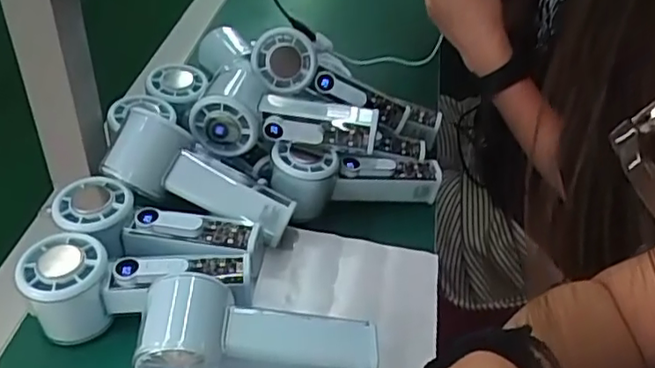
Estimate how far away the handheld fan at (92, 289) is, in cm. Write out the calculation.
Opposite edges: (41, 327), (249, 257)
Real size ≈ 15.4 cm
Size in pixels = sqrt((249 - 41)^2 + (327 - 257)^2) = 219 px
Focal length ≈ 610 px
Depth = focal length * real size / size in pixels = 610 * 15.4 / 219 = 42.9 cm
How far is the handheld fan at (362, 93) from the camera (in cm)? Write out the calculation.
Opposite edges: (312, 43), (440, 126)
Real size ≈ 14.8 cm
Size in pixels = sqrt((440 - 312)^2 + (126 - 43)^2) = 153 px
Depth = focal length * real size / size in pixels = 610 * 14.8 / 153 = 59.0 cm
